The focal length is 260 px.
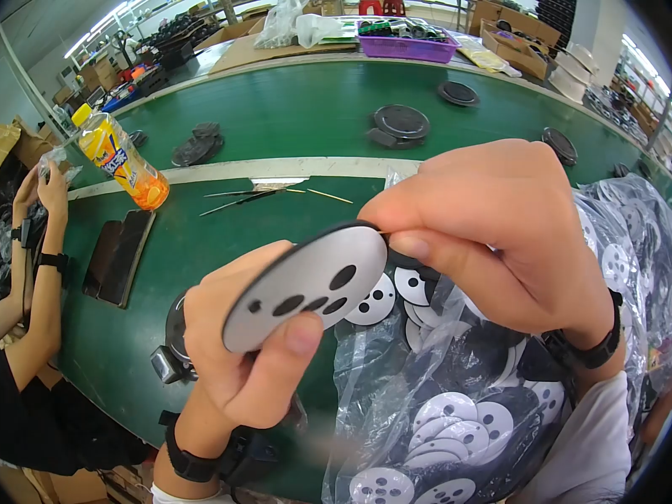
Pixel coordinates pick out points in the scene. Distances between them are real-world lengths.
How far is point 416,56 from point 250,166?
20.34 inches

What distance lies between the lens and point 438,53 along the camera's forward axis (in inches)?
18.78

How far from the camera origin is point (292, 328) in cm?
8.2

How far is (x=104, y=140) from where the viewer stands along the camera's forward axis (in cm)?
20.7

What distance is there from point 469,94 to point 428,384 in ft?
1.723

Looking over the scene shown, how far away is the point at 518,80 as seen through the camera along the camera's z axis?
1.549ft

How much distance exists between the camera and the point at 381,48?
48.8cm

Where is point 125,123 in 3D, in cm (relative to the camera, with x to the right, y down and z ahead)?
(-86.8, -53.9, 70.7)

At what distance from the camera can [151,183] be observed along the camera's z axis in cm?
31.5

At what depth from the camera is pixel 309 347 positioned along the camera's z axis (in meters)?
0.085

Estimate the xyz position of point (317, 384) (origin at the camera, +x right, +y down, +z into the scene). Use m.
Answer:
(-0.016, 0.130, 0.230)

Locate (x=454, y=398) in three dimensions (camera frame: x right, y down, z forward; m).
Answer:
(0.112, 0.134, 0.193)

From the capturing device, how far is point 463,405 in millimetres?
188

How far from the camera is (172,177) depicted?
1.213 feet
